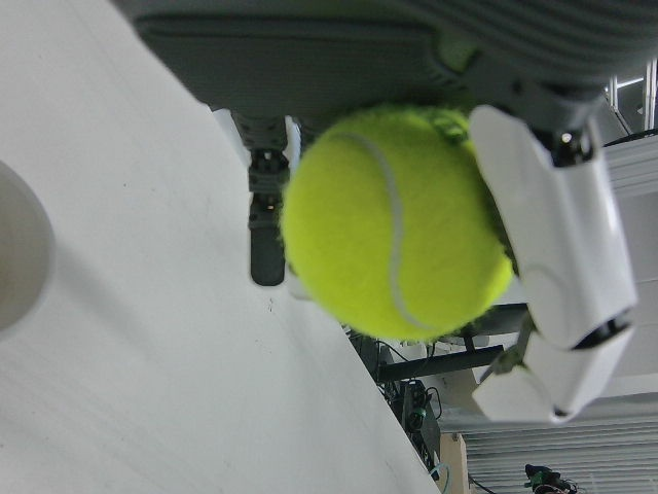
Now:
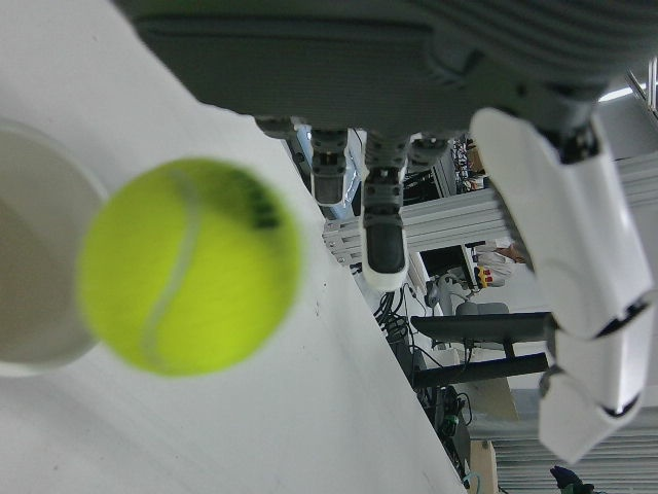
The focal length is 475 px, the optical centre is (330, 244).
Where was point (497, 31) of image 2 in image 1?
on the gripper
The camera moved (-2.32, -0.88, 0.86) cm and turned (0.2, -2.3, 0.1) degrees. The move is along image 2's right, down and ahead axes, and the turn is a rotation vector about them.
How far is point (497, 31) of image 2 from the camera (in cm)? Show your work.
In image 1: it moves with the camera, so can't triangulate
Estimated depth ≈ 6.3 cm
